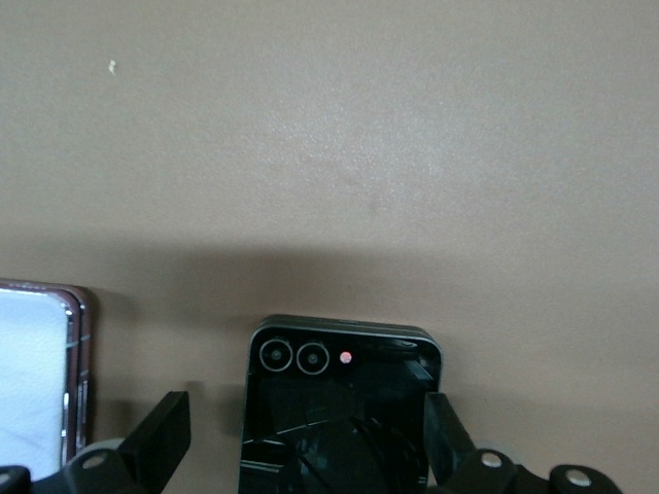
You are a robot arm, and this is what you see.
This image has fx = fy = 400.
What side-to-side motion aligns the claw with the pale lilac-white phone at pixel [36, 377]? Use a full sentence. Centering the tool tip on the pale lilac-white phone at pixel [36, 377] calls for a sideways translation of 93 millimetres left.
